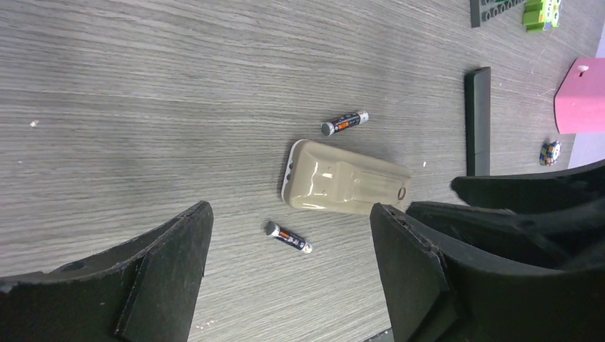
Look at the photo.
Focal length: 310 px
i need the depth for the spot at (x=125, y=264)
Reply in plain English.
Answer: The spot at (x=125, y=264) lies at roughly 7.5 centimeters from the camera.
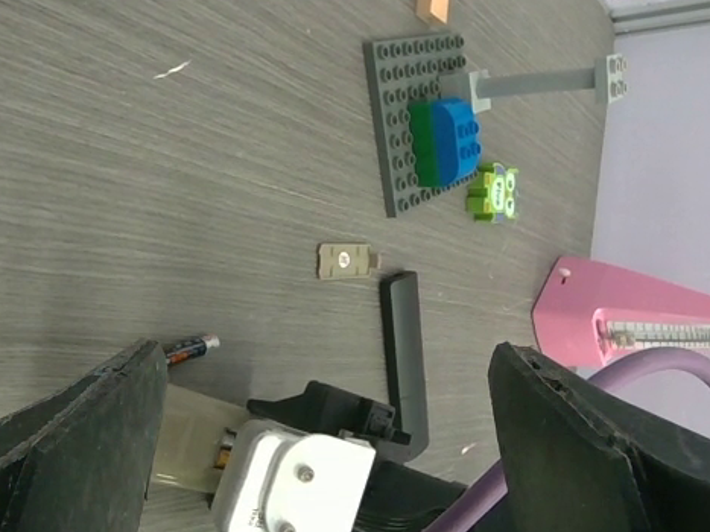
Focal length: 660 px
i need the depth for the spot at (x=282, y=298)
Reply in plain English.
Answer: The spot at (x=282, y=298) lies at roughly 41.7 centimeters from the camera.
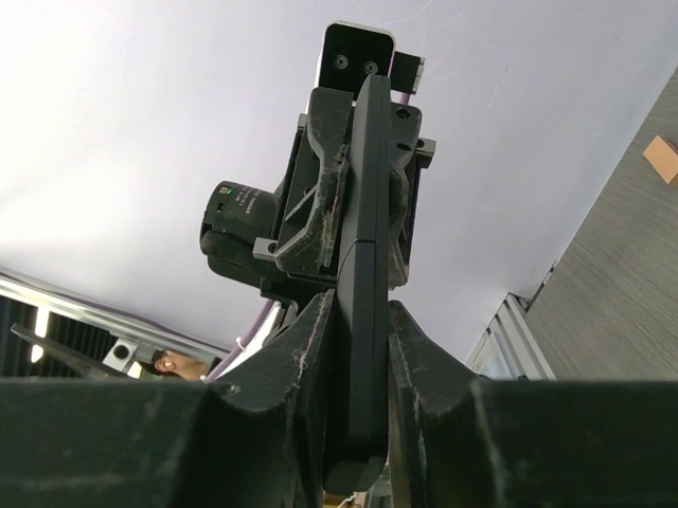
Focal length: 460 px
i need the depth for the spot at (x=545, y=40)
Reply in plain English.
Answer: The spot at (x=545, y=40) lies at roughly 58.8 centimeters from the camera.
